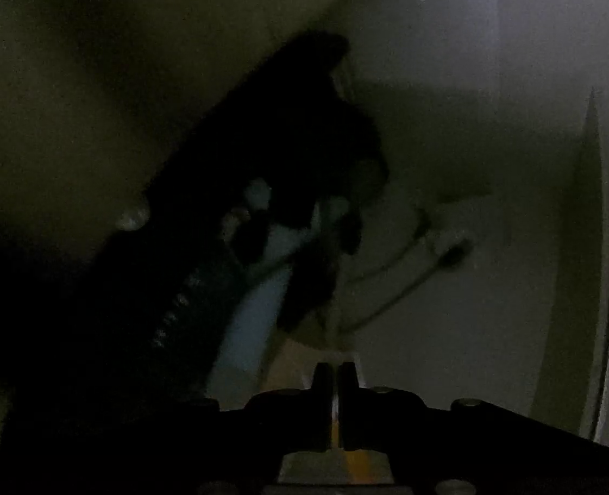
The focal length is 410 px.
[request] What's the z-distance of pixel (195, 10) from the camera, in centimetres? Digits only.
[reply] 10.4
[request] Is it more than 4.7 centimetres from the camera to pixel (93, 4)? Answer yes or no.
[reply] yes
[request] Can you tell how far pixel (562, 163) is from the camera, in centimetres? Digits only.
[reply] 32.4
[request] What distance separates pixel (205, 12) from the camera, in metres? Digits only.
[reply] 0.108
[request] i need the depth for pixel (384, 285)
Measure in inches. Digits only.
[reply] 13.2
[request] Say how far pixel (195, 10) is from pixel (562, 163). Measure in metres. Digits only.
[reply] 0.354
